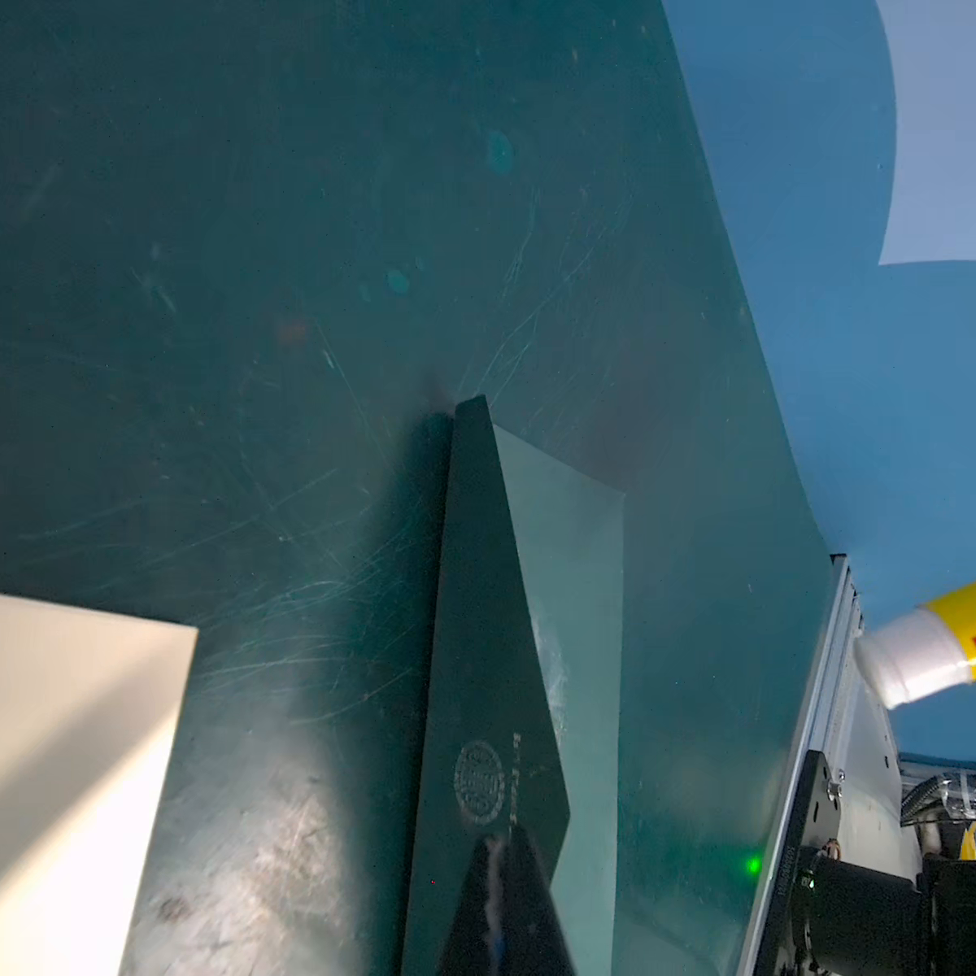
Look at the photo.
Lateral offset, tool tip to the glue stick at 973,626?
Right by 14.1 centimetres
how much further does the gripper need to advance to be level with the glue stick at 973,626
About 7.1 centimetres
